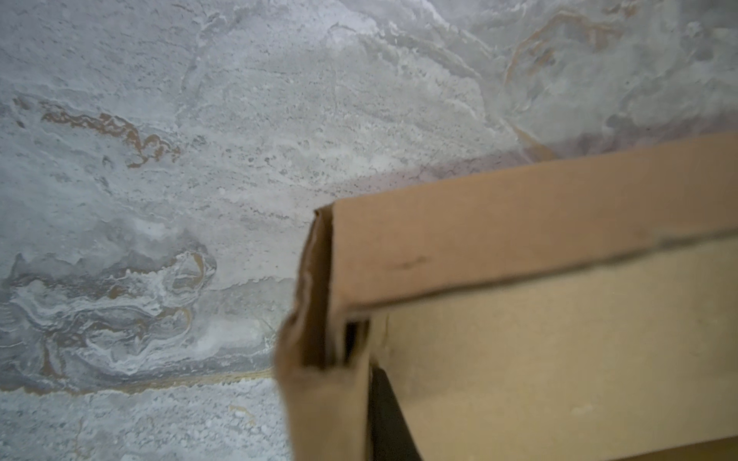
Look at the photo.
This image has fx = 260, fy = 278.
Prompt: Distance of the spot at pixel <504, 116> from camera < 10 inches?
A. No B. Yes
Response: B. Yes

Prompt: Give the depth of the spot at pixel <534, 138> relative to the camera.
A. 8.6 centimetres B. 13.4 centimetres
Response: B. 13.4 centimetres

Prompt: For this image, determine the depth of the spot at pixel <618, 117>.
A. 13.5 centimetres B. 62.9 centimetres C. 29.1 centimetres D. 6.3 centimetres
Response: A. 13.5 centimetres

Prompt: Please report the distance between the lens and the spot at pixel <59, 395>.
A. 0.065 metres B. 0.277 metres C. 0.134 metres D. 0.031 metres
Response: C. 0.134 metres

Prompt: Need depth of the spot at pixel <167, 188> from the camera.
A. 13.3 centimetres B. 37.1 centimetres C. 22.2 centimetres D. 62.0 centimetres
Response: A. 13.3 centimetres

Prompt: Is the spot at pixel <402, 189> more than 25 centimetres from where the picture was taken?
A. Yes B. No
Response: B. No

